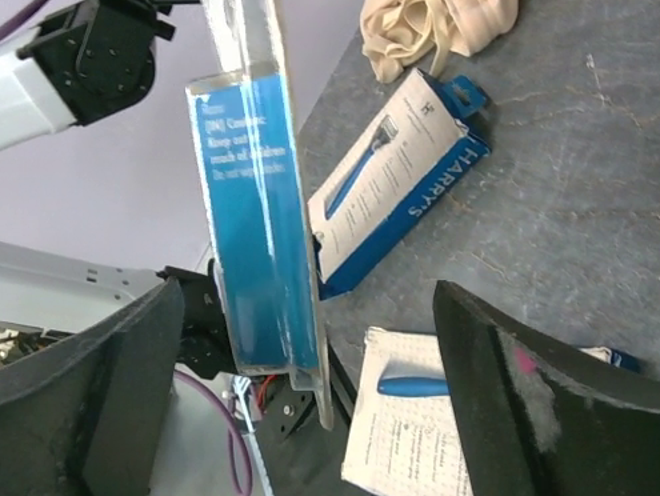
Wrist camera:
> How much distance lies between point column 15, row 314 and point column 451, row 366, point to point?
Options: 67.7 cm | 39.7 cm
39.7 cm
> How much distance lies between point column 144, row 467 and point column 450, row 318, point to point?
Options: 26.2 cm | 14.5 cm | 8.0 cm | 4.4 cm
8.0 cm
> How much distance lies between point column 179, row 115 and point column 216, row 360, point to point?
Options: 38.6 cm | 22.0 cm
38.6 cm
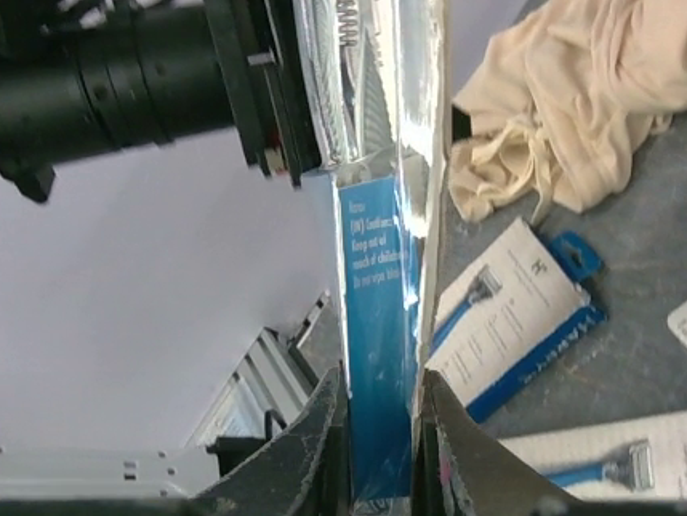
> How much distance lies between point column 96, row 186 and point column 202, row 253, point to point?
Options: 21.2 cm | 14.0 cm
14.0 cm
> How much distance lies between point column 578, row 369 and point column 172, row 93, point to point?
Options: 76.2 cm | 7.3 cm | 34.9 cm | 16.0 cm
34.9 cm
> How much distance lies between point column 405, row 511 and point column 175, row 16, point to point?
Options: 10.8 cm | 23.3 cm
23.3 cm
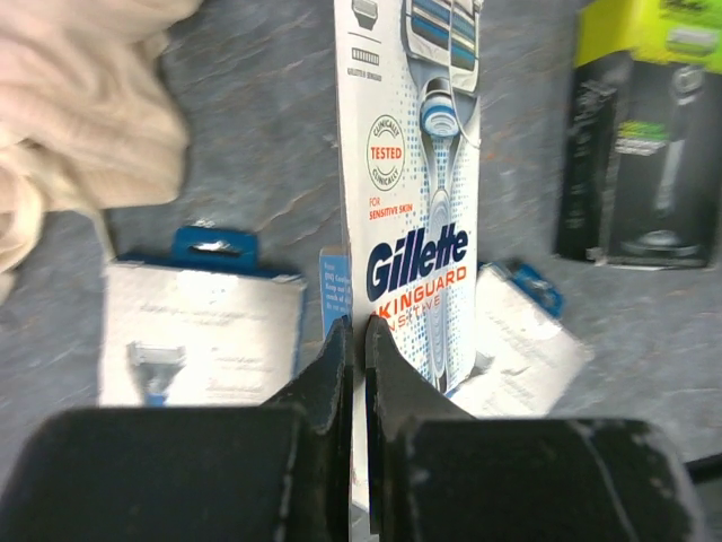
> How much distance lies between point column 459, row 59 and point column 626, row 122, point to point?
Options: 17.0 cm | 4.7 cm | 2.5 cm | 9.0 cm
17.0 cm
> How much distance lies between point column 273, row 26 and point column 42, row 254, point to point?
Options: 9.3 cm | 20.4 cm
20.4 cm
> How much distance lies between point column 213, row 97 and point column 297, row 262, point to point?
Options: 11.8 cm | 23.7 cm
11.8 cm
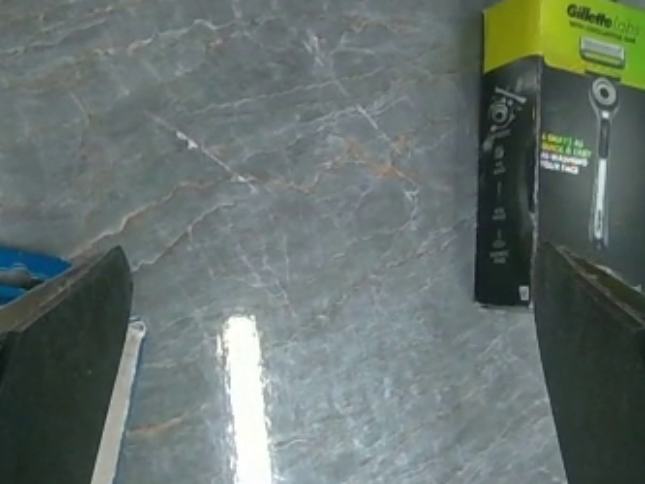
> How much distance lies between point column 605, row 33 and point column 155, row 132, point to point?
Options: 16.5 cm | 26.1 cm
26.1 cm
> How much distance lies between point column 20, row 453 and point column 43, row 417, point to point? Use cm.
0.8 cm
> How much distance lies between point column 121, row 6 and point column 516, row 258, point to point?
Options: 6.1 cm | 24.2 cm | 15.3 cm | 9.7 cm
24.2 cm
